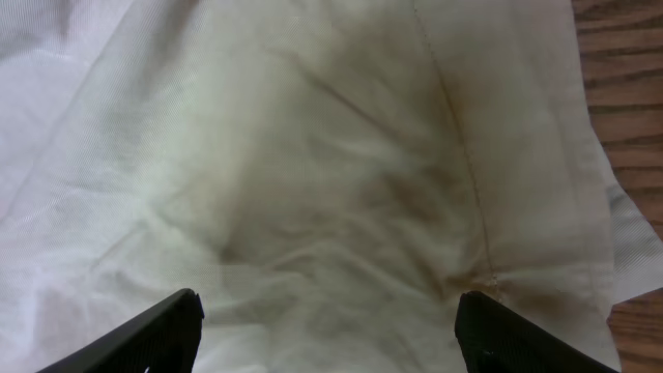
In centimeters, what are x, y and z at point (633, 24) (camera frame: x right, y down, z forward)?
(9.4, -5.0, 10.3)

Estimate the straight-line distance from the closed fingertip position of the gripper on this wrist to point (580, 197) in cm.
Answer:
9.8

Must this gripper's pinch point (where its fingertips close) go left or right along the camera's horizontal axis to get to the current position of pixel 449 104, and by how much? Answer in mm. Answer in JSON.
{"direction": "right", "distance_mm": 44}

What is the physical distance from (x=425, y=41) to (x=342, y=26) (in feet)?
0.098

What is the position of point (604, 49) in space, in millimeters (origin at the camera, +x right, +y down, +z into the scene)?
(88, -43, 106)

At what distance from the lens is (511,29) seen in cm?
11.0

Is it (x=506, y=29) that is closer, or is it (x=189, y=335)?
(x=189, y=335)

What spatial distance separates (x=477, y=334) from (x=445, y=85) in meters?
0.081

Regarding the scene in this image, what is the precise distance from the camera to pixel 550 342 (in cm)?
6.2

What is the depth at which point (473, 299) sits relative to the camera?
86mm

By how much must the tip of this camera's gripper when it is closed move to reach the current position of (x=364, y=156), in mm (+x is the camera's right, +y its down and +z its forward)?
(14, -45, 32)

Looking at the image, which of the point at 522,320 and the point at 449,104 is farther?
the point at 449,104

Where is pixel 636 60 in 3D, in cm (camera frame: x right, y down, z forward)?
(9.8, -3.9, 10.5)

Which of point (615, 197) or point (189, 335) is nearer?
point (189, 335)

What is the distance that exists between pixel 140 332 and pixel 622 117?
15.2cm

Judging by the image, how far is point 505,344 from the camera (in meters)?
0.071

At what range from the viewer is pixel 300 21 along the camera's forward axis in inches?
4.82

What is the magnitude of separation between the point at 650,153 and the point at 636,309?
6.1 centimetres

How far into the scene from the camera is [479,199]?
0.129m

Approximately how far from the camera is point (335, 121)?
5.02 inches

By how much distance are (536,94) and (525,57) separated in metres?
0.013

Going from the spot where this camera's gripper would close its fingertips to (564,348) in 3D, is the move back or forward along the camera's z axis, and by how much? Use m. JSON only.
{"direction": "back", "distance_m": 0.034}

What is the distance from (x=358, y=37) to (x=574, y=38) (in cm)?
7.0

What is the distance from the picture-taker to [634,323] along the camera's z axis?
0.426ft

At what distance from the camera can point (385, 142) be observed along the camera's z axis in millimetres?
127
